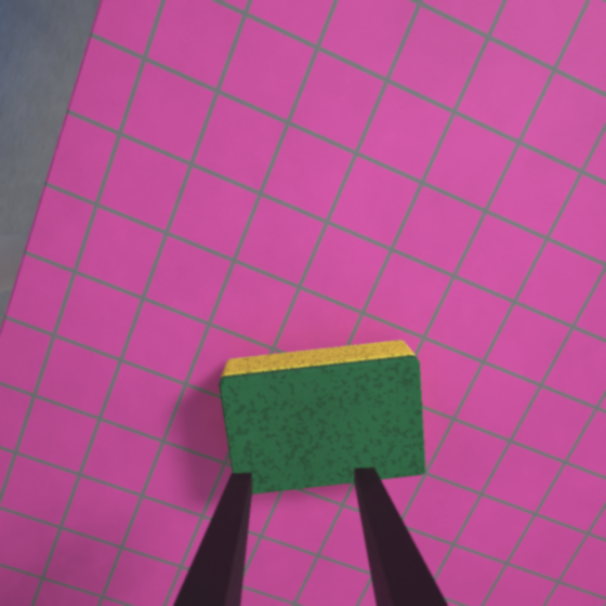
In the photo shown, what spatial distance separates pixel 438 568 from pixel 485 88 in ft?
0.863

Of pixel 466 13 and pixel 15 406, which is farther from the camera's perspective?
pixel 15 406

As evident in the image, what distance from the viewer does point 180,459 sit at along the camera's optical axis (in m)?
0.262

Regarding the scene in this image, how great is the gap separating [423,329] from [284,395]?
0.082 metres

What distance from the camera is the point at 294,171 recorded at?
232 millimetres

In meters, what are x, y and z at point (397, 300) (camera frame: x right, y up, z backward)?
(0.049, 0.001, -0.247)

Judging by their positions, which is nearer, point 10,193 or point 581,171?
point 581,171

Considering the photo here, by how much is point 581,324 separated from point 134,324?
232 mm

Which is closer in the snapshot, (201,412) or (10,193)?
(201,412)

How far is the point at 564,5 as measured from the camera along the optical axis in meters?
0.220

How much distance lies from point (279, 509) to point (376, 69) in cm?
23.4

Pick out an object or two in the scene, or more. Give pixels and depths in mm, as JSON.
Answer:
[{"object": "sponge", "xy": [324, 416], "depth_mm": 226}]

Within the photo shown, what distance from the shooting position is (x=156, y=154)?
228 millimetres

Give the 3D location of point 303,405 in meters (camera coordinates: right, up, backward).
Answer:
(0.000, -0.048, -0.224)

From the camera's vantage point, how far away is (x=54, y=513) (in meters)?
0.267

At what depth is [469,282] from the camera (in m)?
0.246

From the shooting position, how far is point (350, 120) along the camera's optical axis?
8.96 inches

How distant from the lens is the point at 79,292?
24.1 centimetres
